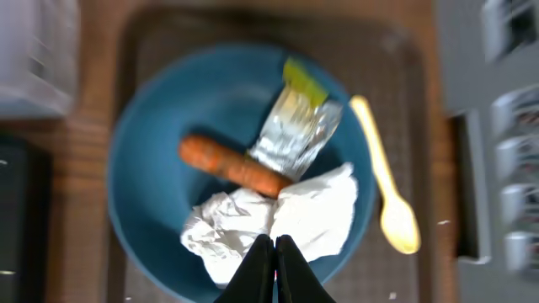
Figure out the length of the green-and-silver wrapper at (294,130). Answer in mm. 82 mm
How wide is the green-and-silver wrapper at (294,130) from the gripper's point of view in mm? 57 mm
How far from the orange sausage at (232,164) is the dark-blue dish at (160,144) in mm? 63 mm
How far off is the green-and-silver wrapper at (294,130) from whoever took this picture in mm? 245 mm
